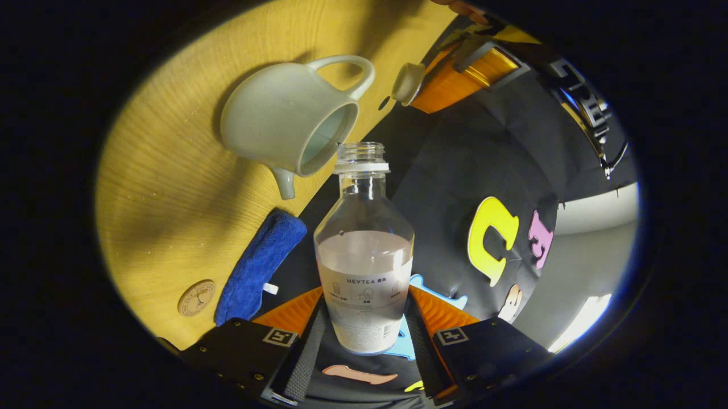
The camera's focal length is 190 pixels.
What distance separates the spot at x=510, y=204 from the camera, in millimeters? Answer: ~593 mm
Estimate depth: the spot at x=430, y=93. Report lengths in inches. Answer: ~4.6 in
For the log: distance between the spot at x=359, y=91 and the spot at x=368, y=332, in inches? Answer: ~6.5 in
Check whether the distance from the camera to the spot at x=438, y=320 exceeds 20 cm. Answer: no
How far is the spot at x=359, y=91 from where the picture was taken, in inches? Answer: ~3.1 in
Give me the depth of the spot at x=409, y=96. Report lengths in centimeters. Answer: ~12.7 cm
